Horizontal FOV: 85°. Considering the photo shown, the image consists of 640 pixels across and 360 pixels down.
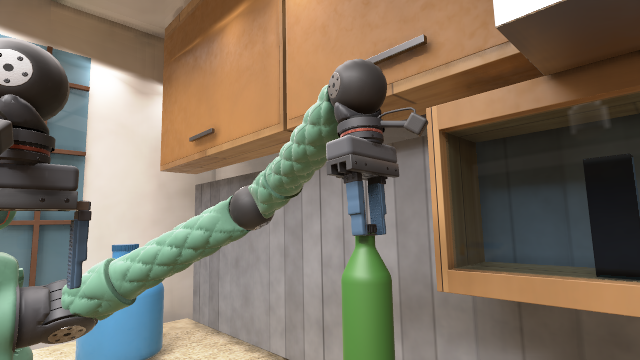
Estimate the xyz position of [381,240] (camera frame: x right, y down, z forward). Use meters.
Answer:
(0.212, 0.209, 1.215)

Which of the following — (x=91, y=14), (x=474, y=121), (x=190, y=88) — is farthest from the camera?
(x=91, y=14)

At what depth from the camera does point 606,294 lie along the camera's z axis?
0.59 meters

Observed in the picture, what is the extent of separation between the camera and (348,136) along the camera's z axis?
468 millimetres

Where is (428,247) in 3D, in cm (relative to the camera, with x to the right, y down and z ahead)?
(33.5, 20.8, 108.7)

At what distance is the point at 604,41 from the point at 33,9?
2648 mm

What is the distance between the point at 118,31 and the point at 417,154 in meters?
2.20

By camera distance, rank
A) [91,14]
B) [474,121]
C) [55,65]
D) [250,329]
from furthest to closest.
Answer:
[91,14], [250,329], [474,121], [55,65]

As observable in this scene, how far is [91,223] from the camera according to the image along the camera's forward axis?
2094 mm

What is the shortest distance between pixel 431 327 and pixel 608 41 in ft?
2.77

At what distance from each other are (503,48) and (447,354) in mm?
832

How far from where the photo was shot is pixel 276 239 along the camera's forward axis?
5.381 feet

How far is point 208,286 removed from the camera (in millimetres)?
2080

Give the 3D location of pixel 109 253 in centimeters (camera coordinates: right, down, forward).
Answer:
(-128.1, 44.7, 214.3)

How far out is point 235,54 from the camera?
157.3cm

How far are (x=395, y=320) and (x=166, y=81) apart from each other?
74.67 inches

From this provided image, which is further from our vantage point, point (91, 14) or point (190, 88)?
point (91, 14)

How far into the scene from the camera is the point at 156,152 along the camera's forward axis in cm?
239.9

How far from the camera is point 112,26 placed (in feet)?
7.51

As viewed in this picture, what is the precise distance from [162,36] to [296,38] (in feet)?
5.53

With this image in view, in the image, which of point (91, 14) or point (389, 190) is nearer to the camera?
point (389, 190)

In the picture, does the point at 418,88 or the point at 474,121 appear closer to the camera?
the point at 474,121

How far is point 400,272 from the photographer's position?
1.15m
